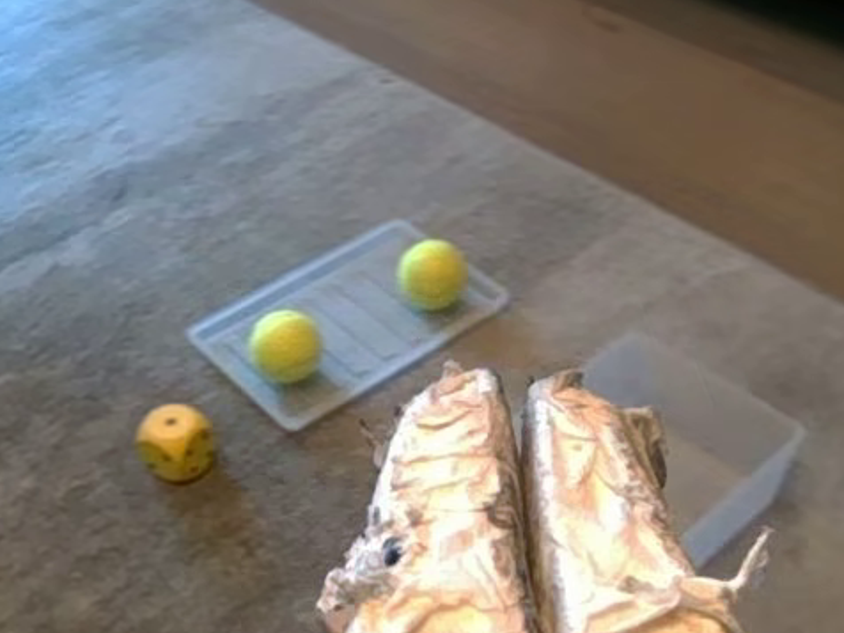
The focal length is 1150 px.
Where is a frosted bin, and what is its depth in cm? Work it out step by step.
Location: (731, 442)
Edge pixels: (657, 342), (759, 515)
Size in pixels = sqrt((759 - 657)^2 + (515 - 342)^2) = 201 px
Real size ≈ 16.9 cm
Depth = focal length * real size / size in pixels = 1150 * 16.9 / 201 = 96.7 cm
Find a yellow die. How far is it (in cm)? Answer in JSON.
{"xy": [171, 437], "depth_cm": 96.6}
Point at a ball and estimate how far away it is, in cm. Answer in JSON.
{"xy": [289, 344], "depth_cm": 102.7}
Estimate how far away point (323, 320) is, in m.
1.123
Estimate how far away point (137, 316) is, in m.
1.156
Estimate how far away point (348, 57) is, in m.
1.496
